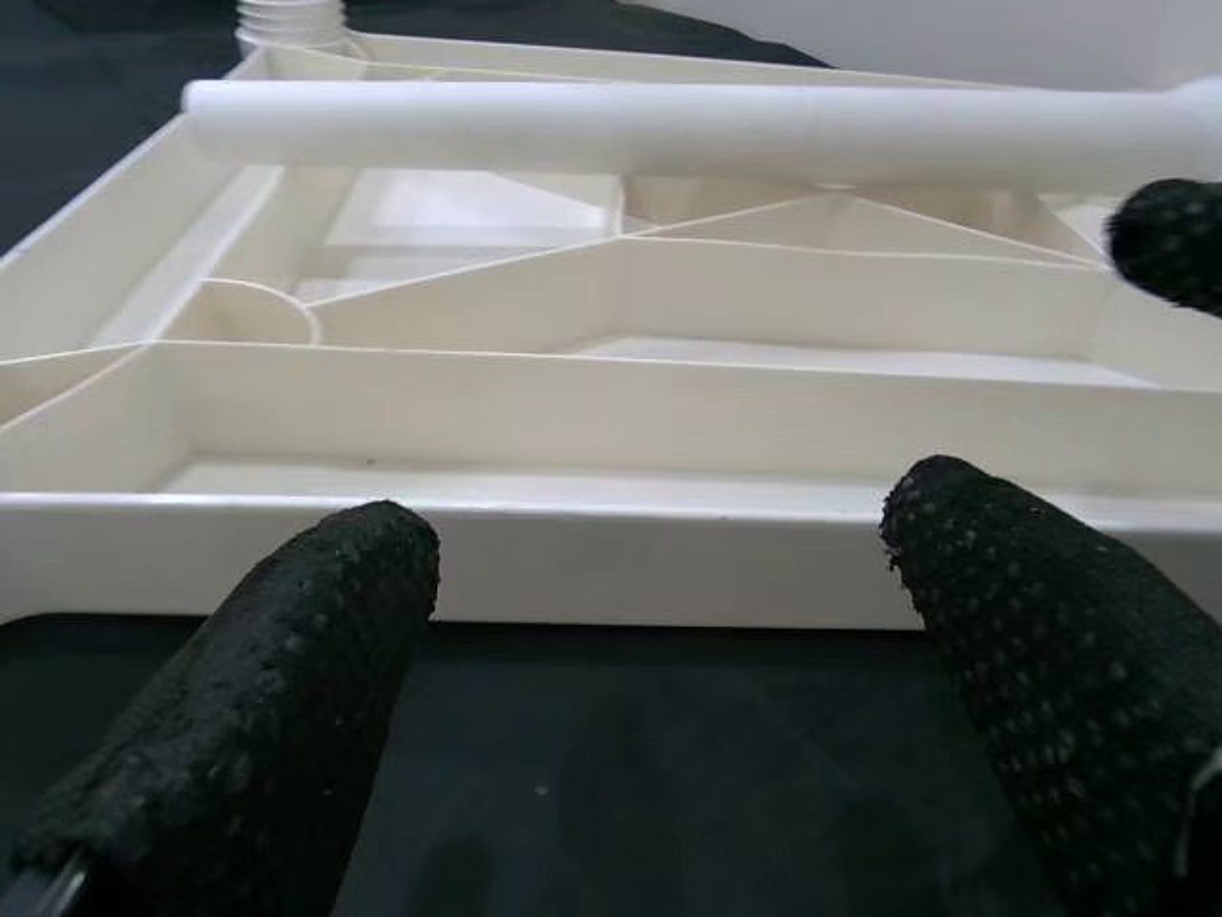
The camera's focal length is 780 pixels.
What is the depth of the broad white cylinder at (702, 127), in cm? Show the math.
True size ≈ 2.4 cm
Edges: (702, 85), (702, 172)
Size in the image = 172 − 85 = 87 px
Depth = focal length × true size / size in the image = 780 × 2.4 / 87 = 21.5 cm
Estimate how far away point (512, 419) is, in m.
0.183
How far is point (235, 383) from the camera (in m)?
0.173
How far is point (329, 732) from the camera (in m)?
0.067
